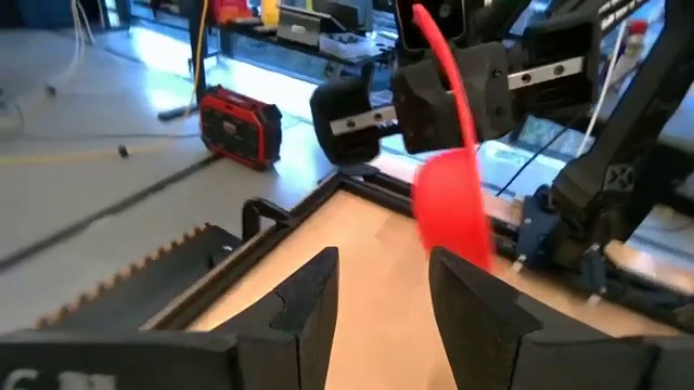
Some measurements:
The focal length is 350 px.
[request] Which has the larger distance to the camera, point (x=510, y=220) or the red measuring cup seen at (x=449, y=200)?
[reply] point (x=510, y=220)
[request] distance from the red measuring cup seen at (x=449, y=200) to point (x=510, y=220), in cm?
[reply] ~49.8 cm
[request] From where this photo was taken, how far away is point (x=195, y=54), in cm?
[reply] ~238.5 cm
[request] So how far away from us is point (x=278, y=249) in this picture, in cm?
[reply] ~47.9 cm
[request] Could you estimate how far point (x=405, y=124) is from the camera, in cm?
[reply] ~23.6 cm
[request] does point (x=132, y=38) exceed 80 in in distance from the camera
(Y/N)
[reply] Y
